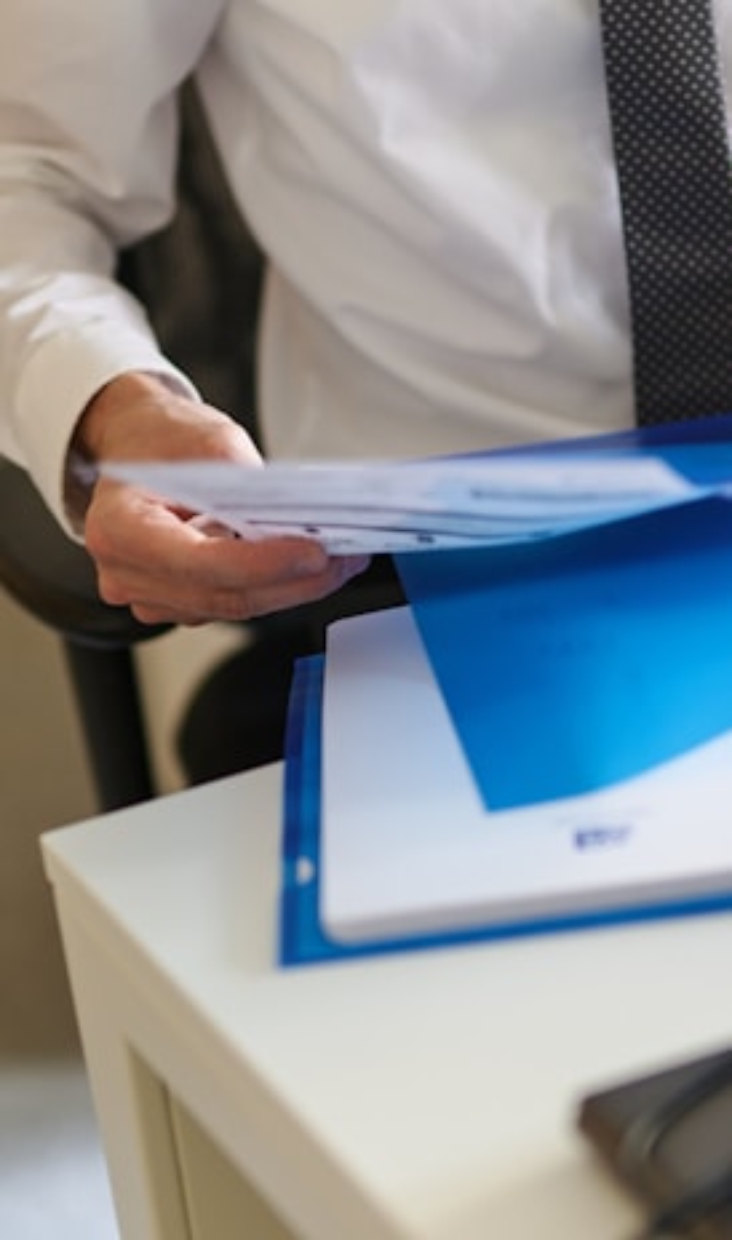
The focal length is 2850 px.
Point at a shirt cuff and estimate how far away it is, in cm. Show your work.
Location: (68, 402)
Edges: (36, 485), (124, 330)
Size in pixels = √((124 - 36)² + (485 - 330)²) = 178 px
Physical size ≈ 10.1 cm
Distance from the camera = focal length · physical size / size in pixels = 2850 · 10.1 / 178 = 161.7 cm
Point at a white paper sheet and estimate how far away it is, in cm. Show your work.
Location: (415, 495)
Edges: (110, 474), (703, 490)
Size in pixels = √((703 - 110)² + (490 - 474)²) = 593 px
Physical size ≈ 24.7 cm
Distance from the camera = focal length · physical size / size in pixels = 2850 · 24.7 / 593 = 118.7 cm
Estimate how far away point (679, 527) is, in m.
1.388
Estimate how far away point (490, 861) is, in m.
1.180
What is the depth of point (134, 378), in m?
1.585
